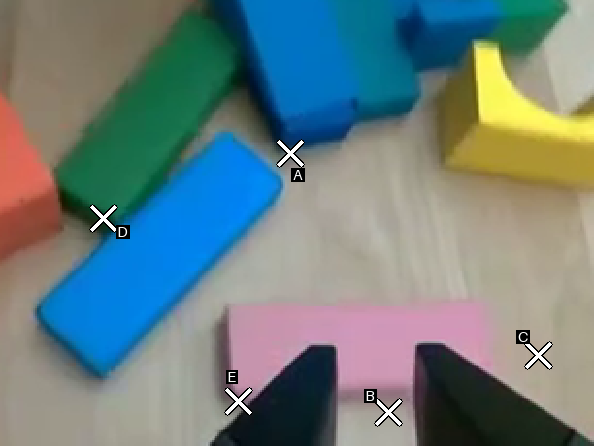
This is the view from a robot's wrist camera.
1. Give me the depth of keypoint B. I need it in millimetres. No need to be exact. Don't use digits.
two hundred four millimetres
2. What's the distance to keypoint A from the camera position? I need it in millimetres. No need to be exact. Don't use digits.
two hundred twenty-nine millimetres
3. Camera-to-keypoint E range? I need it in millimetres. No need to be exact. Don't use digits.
one hundred ninety-six millimetres
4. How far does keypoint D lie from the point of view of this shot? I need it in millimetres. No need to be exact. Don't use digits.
one hundred ninety-nine millimetres
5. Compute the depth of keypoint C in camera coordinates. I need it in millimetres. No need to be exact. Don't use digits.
two hundred twenty millimetres
